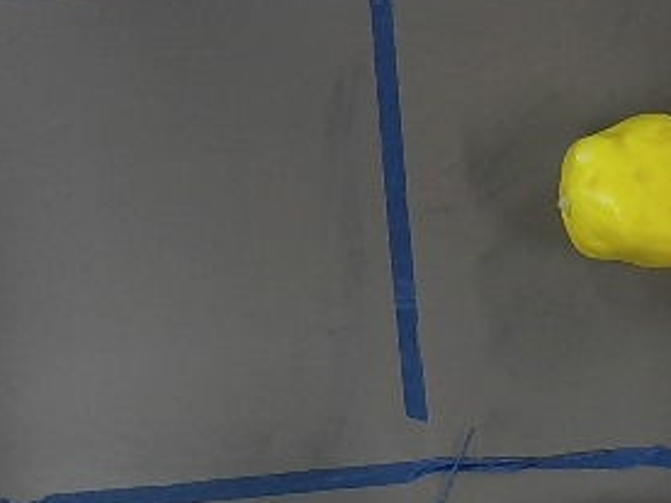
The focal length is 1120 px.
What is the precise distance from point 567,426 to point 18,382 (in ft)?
0.831

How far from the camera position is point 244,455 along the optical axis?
516mm

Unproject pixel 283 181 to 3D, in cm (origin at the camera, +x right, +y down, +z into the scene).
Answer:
(-2.3, -3.2, 52.3)

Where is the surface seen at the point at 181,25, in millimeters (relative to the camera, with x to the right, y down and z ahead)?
(-69, -101, 529)

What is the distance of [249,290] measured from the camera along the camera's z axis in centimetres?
52.1

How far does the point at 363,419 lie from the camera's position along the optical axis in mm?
515

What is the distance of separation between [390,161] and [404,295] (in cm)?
6.2

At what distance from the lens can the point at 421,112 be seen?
52.3 cm

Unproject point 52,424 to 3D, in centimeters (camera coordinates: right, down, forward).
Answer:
(-12.9, 7.9, 52.1)

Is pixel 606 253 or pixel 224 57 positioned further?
pixel 224 57

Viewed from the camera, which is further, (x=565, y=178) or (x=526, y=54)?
(x=526, y=54)

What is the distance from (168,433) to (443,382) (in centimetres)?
12.9

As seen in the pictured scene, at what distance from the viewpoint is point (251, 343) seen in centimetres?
51.9

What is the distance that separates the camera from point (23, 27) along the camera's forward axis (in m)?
0.532

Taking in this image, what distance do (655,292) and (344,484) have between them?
0.557 ft

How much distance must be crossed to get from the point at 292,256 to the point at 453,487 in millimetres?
130

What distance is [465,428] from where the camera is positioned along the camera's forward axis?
0.513m

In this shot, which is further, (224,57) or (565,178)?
(224,57)

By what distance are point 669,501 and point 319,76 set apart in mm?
255

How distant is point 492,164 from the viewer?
520mm

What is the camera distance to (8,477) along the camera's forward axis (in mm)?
520
